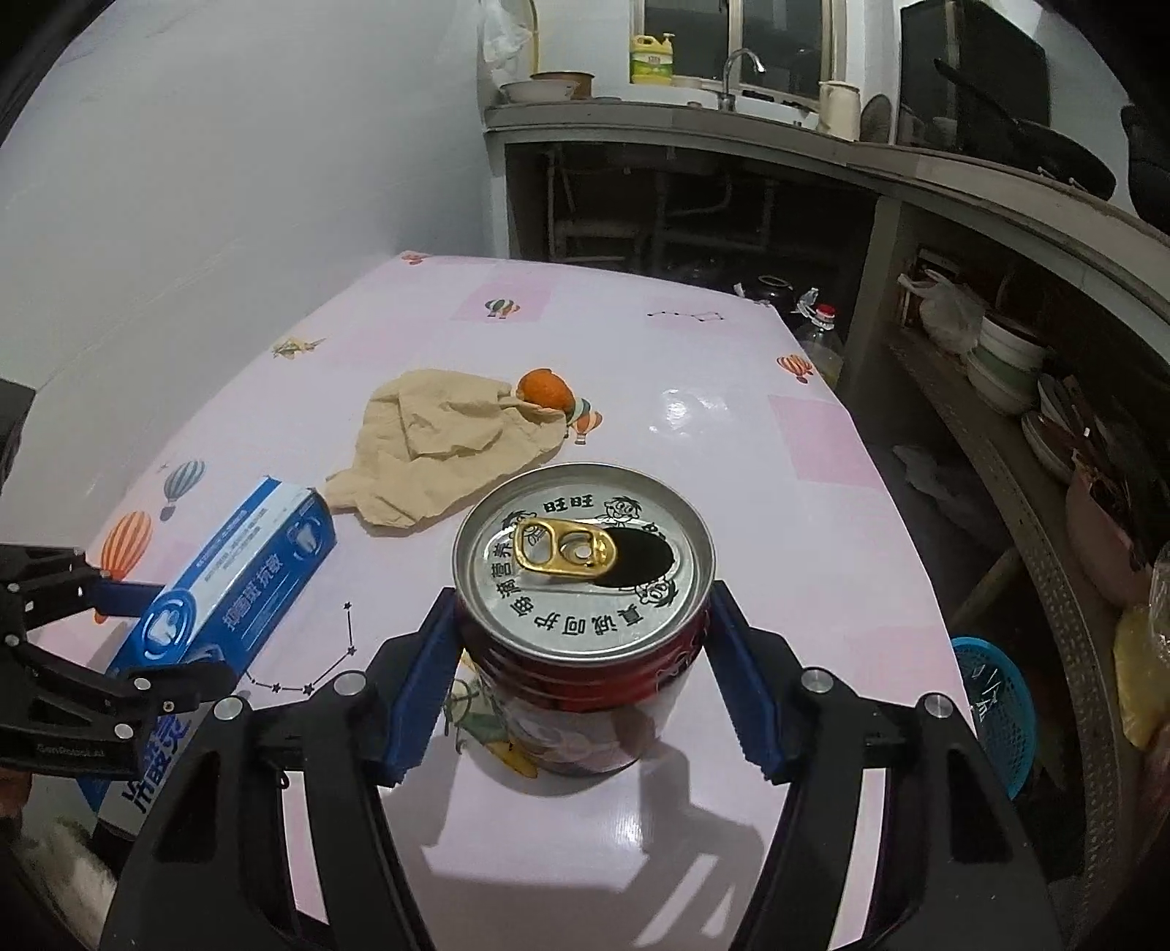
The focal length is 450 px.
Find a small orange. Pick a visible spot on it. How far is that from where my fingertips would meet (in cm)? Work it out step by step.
Where the fingertips would meet: pixel (583, 606), depth: about 12.9 cm
Small orange: pixel (542, 388), depth: about 29.0 cm
Ahead = object depth - fingertip depth = 29.0 - 12.9 = 16.1 cm
Right of the fingertips: about -2.6 cm
Down from the fingertips: about -9.8 cm
Straight-line distance = sqrt(ahead^2 + right^2 + down^2) = sqrt(16.1^2 + (-2.6)^2 + (-9.8)^2) = 19.0 cm
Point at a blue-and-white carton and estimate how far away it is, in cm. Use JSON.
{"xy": [229, 599], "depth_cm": 14.5}
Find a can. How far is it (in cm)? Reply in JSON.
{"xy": [583, 566], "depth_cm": 9.4}
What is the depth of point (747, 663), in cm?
7.8
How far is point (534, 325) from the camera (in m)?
0.406
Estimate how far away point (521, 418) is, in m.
0.269
